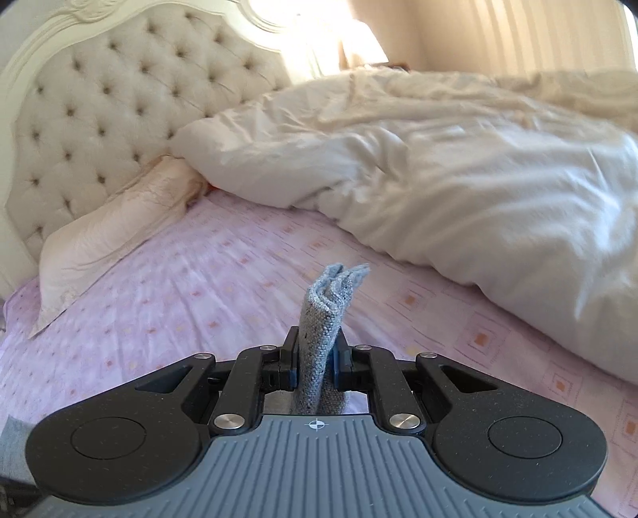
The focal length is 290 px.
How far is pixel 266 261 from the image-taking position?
1.266ft

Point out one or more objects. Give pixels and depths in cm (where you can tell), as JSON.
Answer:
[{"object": "grey pants", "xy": [325, 315]}, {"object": "pink sheet", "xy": [199, 287], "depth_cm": 38.7}, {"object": "tufted headboard", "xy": [92, 100], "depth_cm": 71.0}, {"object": "pillow", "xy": [116, 231], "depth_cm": 63.1}, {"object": "white duvet", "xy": [459, 159], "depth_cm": 26.8}]

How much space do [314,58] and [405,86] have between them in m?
0.73

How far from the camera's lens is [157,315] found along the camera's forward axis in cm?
36.8

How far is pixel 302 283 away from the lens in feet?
1.06

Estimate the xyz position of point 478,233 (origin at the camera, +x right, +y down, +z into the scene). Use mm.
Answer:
(135, -26, 221)

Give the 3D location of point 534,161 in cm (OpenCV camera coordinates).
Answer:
(21.2, -10.0, 21.9)

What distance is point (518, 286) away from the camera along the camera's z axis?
0.19m

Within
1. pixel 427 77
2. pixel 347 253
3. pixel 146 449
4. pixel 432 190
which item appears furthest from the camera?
pixel 427 77

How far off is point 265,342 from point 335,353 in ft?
0.59

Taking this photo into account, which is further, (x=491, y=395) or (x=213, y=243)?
(x=213, y=243)

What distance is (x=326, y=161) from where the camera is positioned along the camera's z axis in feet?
1.35

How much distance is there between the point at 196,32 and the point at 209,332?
1.17 metres

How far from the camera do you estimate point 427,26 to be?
1.26 meters

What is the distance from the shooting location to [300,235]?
0.41 m

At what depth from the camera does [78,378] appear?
12.01 inches

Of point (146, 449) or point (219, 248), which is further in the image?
point (219, 248)

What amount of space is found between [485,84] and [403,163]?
0.48 metres
